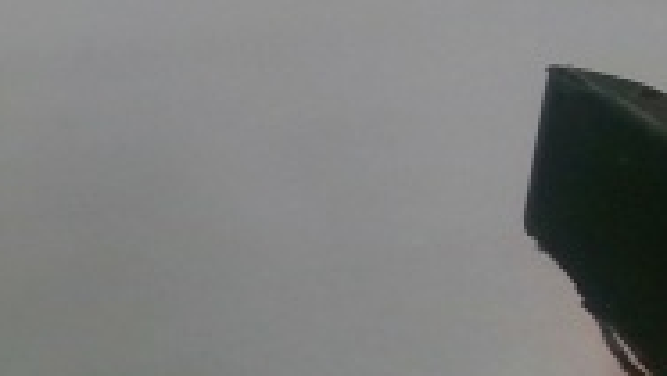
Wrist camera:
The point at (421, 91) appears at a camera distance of 0.194 m.
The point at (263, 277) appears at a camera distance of 0.158 m.
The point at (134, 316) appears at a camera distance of 0.147 m.
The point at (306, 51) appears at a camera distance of 0.192 m.
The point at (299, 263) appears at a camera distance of 0.162 m.
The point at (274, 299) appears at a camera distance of 0.157 m.
